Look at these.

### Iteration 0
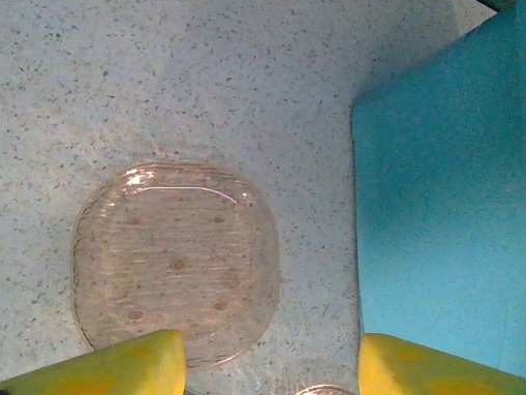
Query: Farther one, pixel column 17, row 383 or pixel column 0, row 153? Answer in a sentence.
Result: Pixel column 0, row 153 is farther.
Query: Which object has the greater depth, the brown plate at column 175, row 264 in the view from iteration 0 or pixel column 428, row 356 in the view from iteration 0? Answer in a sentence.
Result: I think the brown plate at column 175, row 264 in the view from iteration 0.
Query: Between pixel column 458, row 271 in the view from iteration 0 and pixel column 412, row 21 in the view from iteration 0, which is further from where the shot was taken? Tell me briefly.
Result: Probably pixel column 412, row 21 in the view from iteration 0.

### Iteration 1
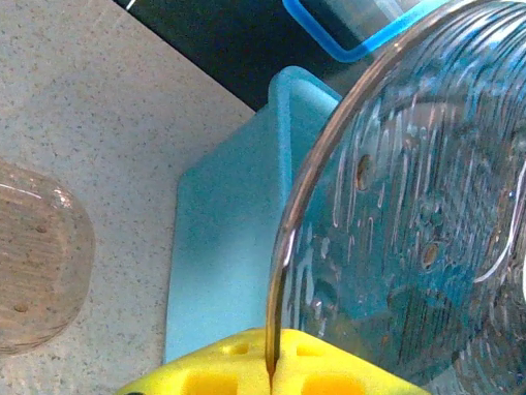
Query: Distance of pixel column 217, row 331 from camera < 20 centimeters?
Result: no
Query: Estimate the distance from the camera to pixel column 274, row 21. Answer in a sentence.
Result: It's roughly 48.4 centimeters from the lens.
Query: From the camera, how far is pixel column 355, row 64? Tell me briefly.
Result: 52.0 centimeters from the camera.
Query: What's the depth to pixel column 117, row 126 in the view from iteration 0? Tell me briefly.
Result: 28.3 centimeters from the camera.

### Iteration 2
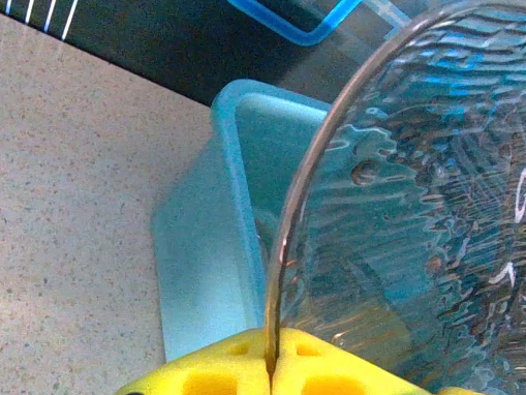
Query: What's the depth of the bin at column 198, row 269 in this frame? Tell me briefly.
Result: Roughly 30.8 centimeters from the viewpoint.
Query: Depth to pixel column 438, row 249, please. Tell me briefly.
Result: Around 12.5 centimeters.

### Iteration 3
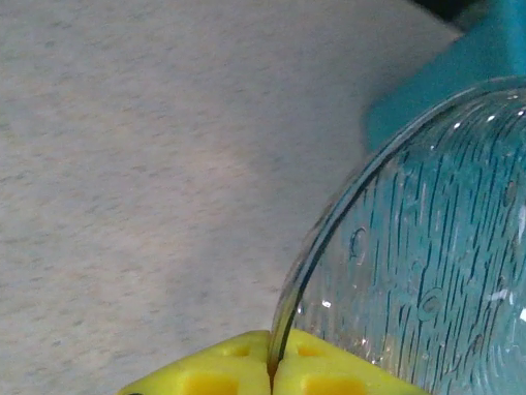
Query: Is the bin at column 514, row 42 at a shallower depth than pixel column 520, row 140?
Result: no
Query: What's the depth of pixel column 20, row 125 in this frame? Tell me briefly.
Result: About 29.6 centimeters from the camera.
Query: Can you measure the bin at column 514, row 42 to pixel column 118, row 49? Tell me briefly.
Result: Straight line: 29.4 centimeters.
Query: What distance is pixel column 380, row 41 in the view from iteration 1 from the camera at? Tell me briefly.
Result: Estimated at 48.8 centimeters.
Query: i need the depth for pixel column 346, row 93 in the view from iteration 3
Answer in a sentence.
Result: Its depth is about 43.0 centimeters.

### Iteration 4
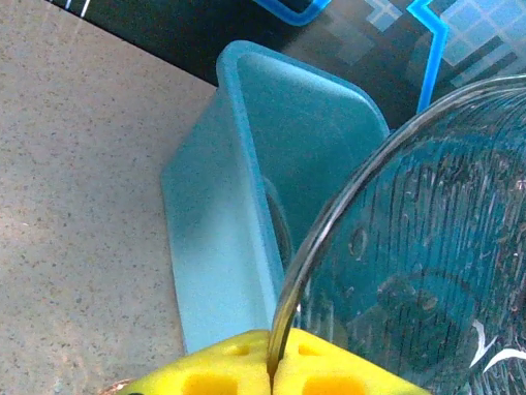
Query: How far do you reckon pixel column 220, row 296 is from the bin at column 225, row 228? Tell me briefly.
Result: Close to 5.7 centimeters.
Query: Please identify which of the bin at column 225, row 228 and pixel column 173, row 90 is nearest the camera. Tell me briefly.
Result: The bin at column 225, row 228, it seems.
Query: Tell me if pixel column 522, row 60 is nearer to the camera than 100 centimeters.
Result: yes
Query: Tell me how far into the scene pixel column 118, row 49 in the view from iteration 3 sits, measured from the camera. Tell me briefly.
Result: Roughly 33.8 centimeters.

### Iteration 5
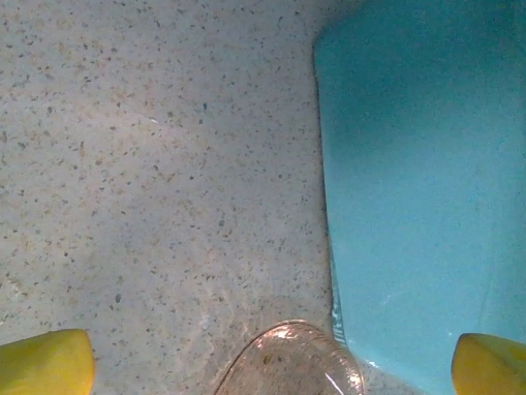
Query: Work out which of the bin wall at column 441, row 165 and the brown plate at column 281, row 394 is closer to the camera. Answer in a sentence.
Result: The bin wall is nearer the lens.
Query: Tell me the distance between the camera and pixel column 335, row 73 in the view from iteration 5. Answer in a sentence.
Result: That's 31.1 centimeters.
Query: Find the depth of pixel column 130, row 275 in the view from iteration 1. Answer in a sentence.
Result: It's roughly 37.8 centimeters from the lens.
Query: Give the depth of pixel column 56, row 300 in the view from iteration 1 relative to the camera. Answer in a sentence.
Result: Pixel column 56, row 300 in the view from iteration 1 sits about 32.6 centimeters away.
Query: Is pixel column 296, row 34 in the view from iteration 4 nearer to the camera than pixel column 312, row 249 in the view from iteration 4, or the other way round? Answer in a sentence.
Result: It looks like pixel column 312, row 249 in the view from iteration 4 is nearer.
